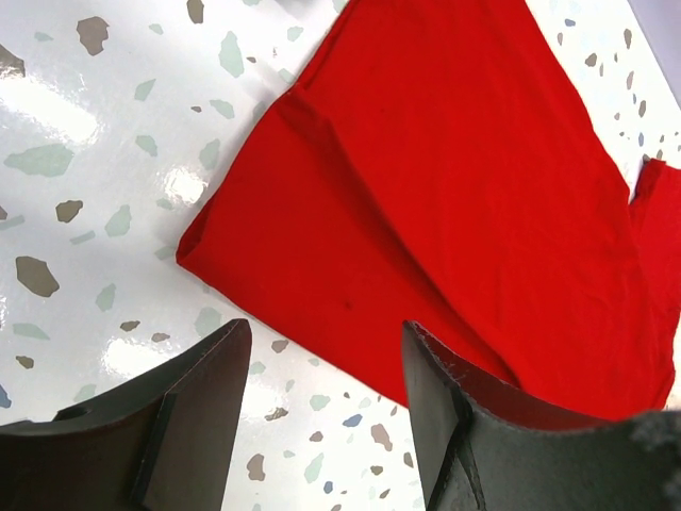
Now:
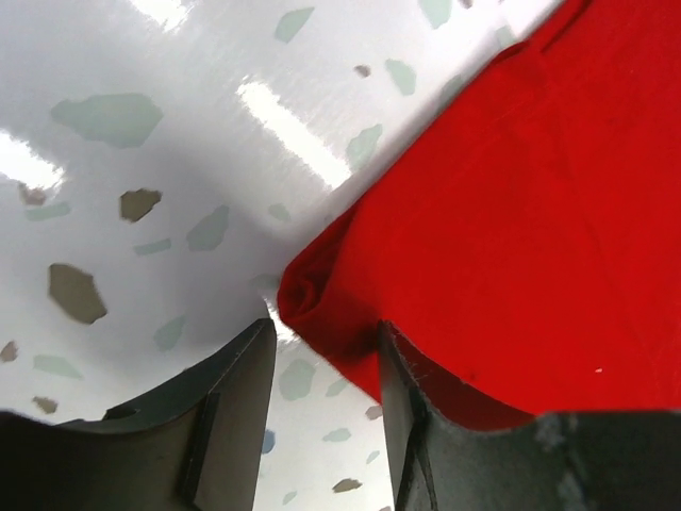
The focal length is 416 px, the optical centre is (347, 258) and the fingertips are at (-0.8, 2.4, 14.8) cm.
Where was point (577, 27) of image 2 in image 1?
[331, 61]
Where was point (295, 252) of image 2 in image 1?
[183, 229]
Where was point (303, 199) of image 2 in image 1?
[178, 193]
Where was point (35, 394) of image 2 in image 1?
[17, 354]
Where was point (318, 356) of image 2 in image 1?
[221, 301]
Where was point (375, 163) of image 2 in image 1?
[221, 163]
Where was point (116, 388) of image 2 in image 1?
[75, 344]
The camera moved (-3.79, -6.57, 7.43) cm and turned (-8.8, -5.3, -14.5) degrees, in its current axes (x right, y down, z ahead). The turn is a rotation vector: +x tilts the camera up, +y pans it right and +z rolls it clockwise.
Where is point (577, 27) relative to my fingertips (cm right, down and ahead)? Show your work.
In image 1: (331, 61)
Lens distortion: small
With the camera's turn undone = (331, 61) rotated by (8.8, 5.3, 14.5) degrees = (433, -17)
Parallax in x = 433 − 577 = -144 px
Pixels from centre = 433 − 347 = 86 px
Depth = (focal length × move right − pixels from centre × move ahead) ÷ parallax = (416 × (-3.79) − 86 × 7.43) ÷ (-144) = (-1576.64 − 638.98) ÷ (-144) = -2215.62 ÷ (-144) = 15.4 cm
Right of the camera ≈ 8.6 cm
Down from the camera ≈ -8.7 cm
Offset = (right, down, depth) − fingertips = (8.6, -8.7, 15.4) − (-0.8, 2.4, 14.8) = (9.4, -11.1, 0.6) cm
Between the fingers? no
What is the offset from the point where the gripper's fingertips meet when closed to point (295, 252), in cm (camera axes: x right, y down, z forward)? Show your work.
In image 1: (183, 229)
Lens distortion: small
With the camera's turn undone = (183, 229) rotated by (8.8, 5.3, 14.5) degrees = (242, 130)
Parallax in y = 130 − 252 = -122 px
Pixels from centre = 130 − 258 = -128 px
Depth = (focal length × move down − pixels from centre × move ahead) ÷ parallax = (416 × (-6.57) − (-128) × 7.43) ÷ (-122) = (-2733.12 − (-951.04)) ÷ (-122) = -1782.08 ÷ (-122) = 14.6 cm
Right of the camera = (x − centre x) × depth ÷ focal length = (295 − 347) × 14.6 ÷ 416 = -1.8 cm
Down from the camera = (y − centre y) × depth ÷ focal length = (252 − 258) × 14.6 ÷ 416 = -0.2 cm
Offset = (right, down, depth) − fingertips = (-1.8, -0.2, 14.6) − (-0.8, 2.4, 14.8) = (-1.0, -2.6, -0.2) cm
Between the fingers? no
